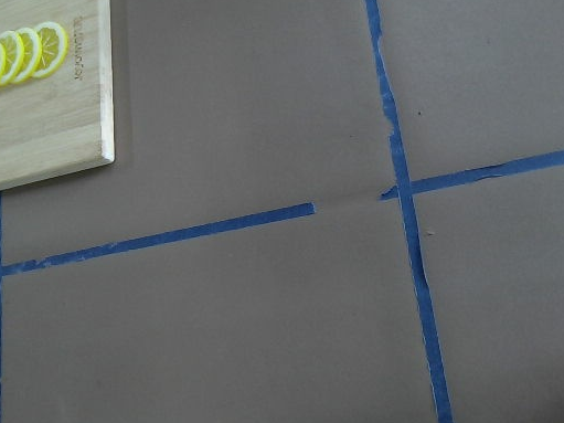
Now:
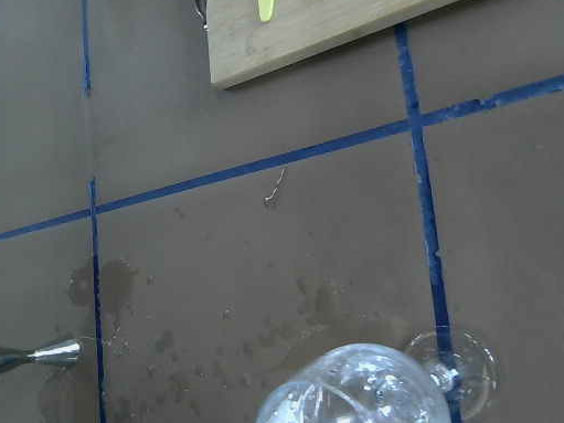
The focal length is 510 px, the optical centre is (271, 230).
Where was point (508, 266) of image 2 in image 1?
[40, 392]
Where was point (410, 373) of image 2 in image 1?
out of view
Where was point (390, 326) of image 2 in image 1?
out of view
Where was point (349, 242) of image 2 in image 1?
out of view
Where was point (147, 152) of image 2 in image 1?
out of view
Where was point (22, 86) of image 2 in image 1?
out of view
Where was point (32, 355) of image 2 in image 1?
out of view
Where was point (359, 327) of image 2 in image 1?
out of view
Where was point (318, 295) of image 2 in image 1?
out of view
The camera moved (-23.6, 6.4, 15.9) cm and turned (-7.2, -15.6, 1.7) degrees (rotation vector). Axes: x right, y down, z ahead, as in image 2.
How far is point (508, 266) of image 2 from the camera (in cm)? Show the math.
Match in image 1: (40, 392)
Lens distortion: small
Corrected for the turn = (40, 392) rotated by (7.2, 15.6, -1.7) degrees = (200, 318)
Parallax in x = 200 - 508 = -308 px
Pixels from centre = 200 - 271 = -71 px
Depth = (focal length × move right - pixels from centre × move ahead) / parallax = (510 × (-23.6) - (-71) × 15.9) / (-308) = (-12036 - (-1128.9)) / (-308) = -10907.1 / (-308) = 35.4 cm
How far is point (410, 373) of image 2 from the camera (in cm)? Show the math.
Match in image 1: out of view, so can't triangulate
Depth ≈ 25.1 cm
